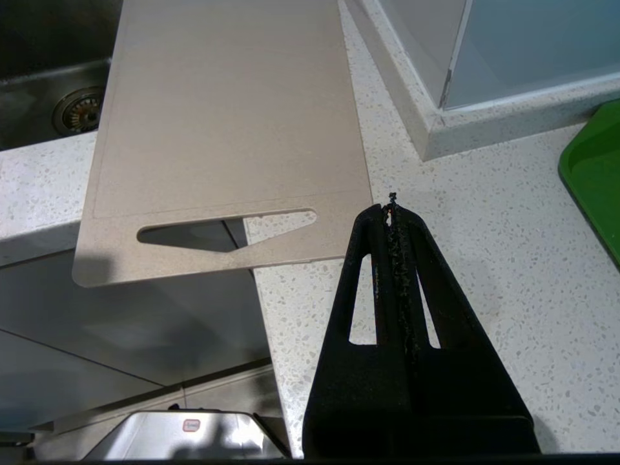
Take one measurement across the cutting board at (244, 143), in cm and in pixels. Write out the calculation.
Real size ≈ 24.6 cm
Opposite edges: (96, 143), (362, 143)
Apparent size = 362 - 96 = 266 px
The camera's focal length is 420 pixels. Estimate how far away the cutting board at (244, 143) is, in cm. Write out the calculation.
Distance from the camera = focal length · real size / apparent size = 420 · 24.6 / 266 = 38.8 cm
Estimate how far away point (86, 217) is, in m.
0.349
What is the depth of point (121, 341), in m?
0.648
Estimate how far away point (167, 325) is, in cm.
63.4
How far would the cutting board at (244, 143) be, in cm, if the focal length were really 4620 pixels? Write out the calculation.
Distance from the camera = focal length · real size / apparent size = 4620 · 24.6 / 266 = 427.3 cm
